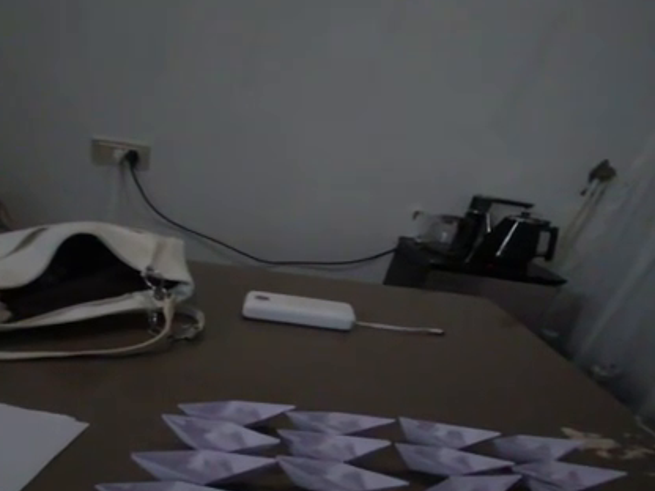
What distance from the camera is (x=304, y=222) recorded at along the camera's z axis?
1.553m

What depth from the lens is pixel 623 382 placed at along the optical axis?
4.151ft

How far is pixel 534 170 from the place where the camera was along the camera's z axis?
1.562 m

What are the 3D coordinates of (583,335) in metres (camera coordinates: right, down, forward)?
(0.747, 0.357, 1.489)

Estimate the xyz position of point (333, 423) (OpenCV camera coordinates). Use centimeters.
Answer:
(0.6, 19.4, 38.5)

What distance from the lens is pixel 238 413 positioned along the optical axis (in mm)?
373

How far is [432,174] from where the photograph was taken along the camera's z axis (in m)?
1.562

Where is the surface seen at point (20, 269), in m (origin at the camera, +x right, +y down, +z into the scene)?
(-0.319, 0.033, 0.505)

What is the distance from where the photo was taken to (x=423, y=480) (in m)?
0.331

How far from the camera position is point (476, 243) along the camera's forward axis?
150.5 cm

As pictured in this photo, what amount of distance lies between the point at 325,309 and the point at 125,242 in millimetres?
270

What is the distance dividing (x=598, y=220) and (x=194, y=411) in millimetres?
1578

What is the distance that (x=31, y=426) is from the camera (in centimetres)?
32.7

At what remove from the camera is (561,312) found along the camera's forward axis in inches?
64.61
